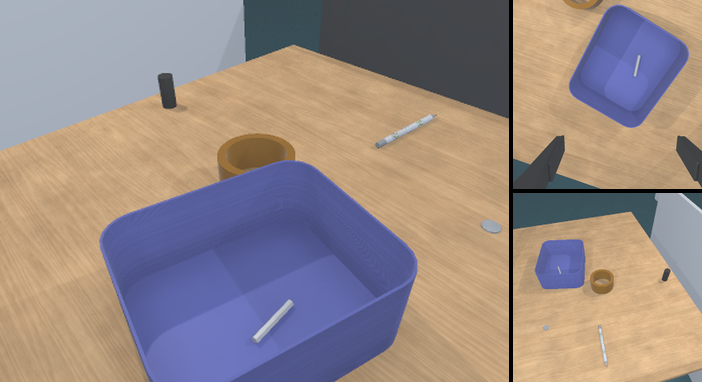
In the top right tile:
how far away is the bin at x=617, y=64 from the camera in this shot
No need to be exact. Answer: Depth: 20in.
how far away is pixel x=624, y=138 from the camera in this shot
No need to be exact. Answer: Depth: 23in.
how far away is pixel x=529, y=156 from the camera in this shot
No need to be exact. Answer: Depth: 26in.
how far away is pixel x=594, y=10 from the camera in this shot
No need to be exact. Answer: Depth: 19in.
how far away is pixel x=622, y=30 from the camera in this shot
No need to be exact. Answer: Depth: 19in.
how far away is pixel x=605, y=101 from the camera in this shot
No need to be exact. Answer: Depth: 21in.
